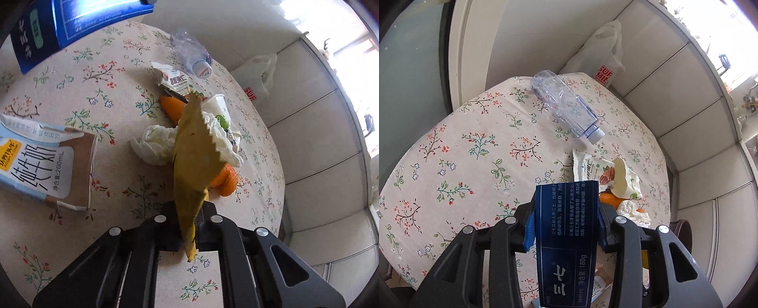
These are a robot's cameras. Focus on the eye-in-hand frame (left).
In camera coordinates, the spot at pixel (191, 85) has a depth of 8.4 in.
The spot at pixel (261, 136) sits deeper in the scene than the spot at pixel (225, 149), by 9.8 in.
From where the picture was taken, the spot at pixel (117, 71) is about 5.9 in away.
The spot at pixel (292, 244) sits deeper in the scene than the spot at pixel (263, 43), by 3.6 in.
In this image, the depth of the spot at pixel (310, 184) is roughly 27.0 in.
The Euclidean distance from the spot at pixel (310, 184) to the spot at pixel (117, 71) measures 41.9 in.
